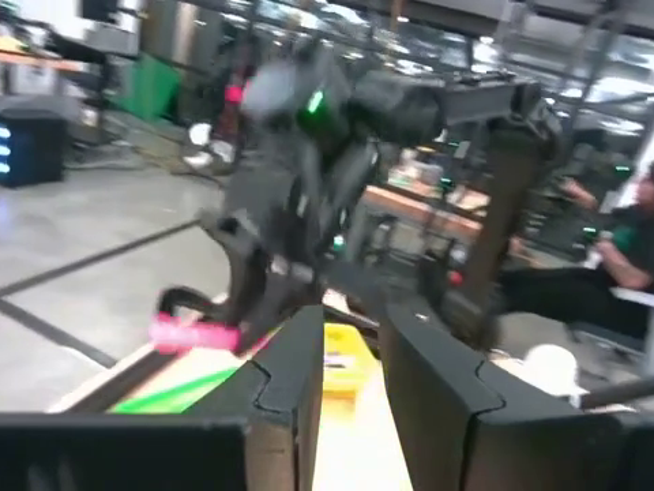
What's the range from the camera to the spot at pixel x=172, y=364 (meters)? 0.58 m
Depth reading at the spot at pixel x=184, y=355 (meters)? 0.60 m
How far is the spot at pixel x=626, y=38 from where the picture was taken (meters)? 3.95 m
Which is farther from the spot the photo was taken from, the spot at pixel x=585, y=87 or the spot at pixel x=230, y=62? the spot at pixel x=230, y=62
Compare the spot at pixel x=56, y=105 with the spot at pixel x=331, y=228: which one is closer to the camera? the spot at pixel x=331, y=228
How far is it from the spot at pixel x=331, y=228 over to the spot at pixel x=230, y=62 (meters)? 4.99 m
